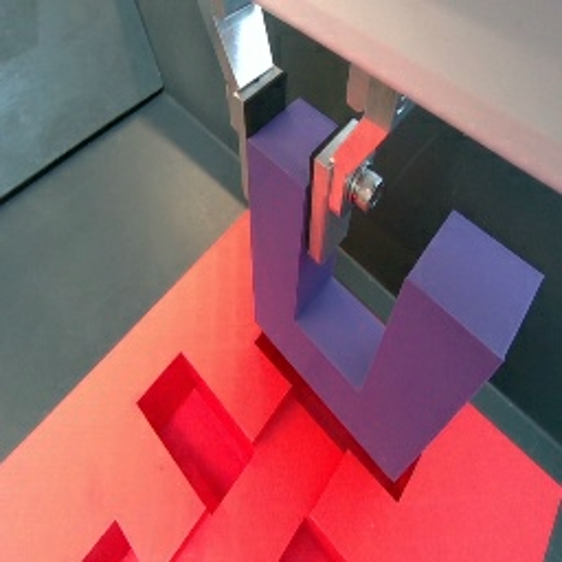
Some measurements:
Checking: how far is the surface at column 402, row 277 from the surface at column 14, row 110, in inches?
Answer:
Around 15.4 in.
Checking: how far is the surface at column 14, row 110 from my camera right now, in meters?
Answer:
It's about 0.338 m away.
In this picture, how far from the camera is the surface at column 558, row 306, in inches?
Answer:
Close to 8.5 in.
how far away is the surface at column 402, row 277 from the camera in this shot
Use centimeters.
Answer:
The depth is 28.3 cm.
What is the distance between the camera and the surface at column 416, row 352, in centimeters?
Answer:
Looks like 11.6 cm.
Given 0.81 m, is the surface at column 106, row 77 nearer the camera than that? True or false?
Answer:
true
